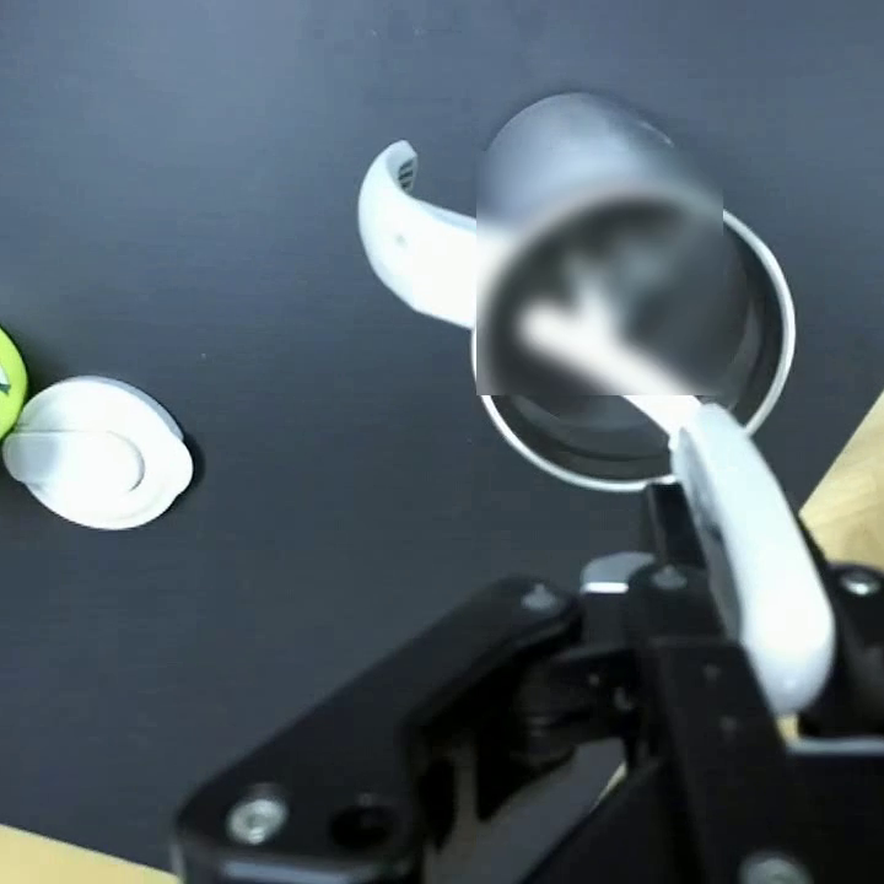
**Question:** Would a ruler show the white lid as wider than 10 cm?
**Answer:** no

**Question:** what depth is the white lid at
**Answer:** 47.2 cm

